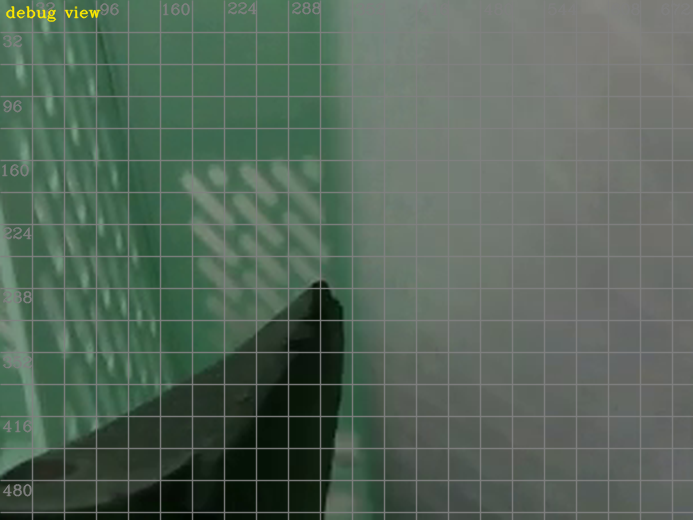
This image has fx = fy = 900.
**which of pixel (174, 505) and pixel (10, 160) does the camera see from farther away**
pixel (10, 160)

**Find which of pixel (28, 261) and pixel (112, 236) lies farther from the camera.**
pixel (112, 236)

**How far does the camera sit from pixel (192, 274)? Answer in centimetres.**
approximately 34.2 centimetres

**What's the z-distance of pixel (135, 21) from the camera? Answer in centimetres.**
approximately 27.7 centimetres

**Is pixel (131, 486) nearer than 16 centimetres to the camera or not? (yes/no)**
yes

